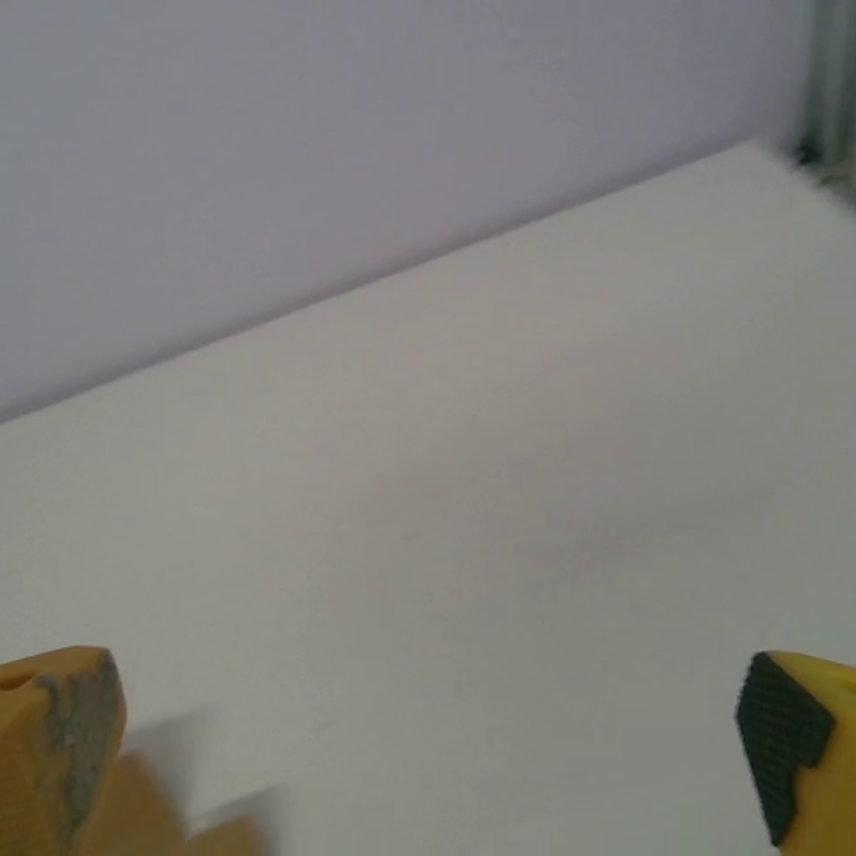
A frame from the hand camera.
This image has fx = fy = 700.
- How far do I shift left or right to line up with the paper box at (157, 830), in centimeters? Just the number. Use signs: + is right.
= -11.7
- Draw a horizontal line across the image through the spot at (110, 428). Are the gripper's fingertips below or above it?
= below
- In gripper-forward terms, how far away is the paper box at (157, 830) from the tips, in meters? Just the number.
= 0.122
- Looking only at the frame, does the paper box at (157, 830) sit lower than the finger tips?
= yes
